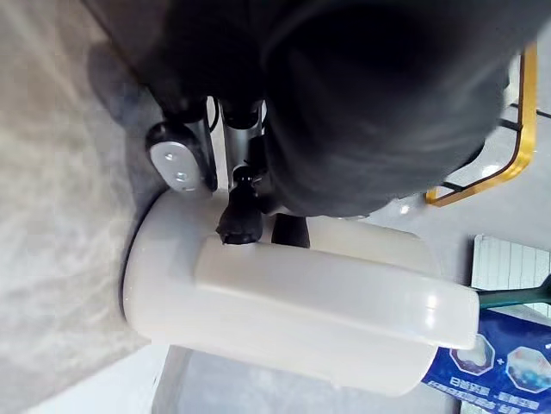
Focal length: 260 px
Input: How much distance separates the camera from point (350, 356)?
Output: It's 4.1 inches away.
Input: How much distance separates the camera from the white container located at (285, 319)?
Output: It's 3.9 inches away.
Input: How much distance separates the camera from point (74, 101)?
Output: It's 2.4 inches away.
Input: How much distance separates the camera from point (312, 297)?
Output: It's 3.8 inches away.
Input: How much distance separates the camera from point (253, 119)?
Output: It's 3.9 inches away.
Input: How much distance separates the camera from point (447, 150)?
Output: It's 2.2 inches away.
